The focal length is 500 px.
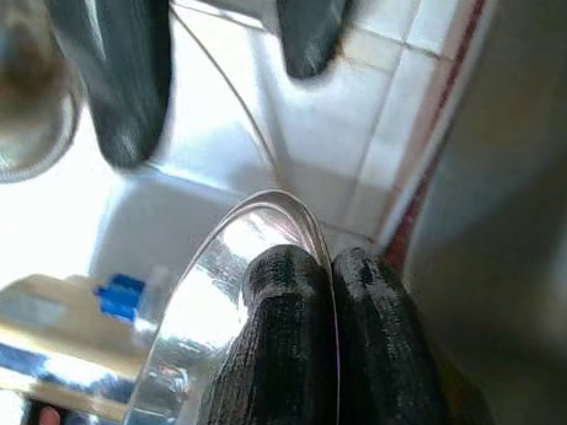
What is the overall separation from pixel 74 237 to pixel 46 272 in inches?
2.05

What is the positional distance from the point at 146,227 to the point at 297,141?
7.32 inches

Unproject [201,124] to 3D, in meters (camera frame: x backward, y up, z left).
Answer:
(-0.518, 0.091, 0.086)

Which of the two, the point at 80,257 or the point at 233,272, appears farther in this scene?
the point at 80,257

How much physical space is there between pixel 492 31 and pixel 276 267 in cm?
38.6

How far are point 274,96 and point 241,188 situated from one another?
101mm

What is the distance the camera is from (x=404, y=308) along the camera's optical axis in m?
0.072

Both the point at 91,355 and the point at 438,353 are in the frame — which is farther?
the point at 91,355

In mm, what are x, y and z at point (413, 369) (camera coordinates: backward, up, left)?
(-61, -20, -16)

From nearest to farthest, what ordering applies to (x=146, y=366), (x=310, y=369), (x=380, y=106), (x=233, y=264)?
(x=310, y=369), (x=233, y=264), (x=146, y=366), (x=380, y=106)

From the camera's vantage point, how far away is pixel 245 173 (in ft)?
1.700

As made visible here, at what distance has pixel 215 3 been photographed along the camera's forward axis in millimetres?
492

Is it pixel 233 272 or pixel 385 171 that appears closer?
pixel 233 272

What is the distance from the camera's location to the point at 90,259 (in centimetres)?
54.0

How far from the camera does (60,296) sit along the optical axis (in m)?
0.412

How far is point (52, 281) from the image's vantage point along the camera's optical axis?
1.454ft

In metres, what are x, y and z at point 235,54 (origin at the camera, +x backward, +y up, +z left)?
(-0.509, 0.160, 0.049)

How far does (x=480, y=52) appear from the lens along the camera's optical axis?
40.0cm

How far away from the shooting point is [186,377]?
217 millimetres

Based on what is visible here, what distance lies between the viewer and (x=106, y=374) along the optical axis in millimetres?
347

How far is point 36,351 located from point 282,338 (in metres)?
0.343

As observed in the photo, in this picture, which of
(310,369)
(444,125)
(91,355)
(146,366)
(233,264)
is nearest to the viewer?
(310,369)

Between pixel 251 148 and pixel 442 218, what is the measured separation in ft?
0.682
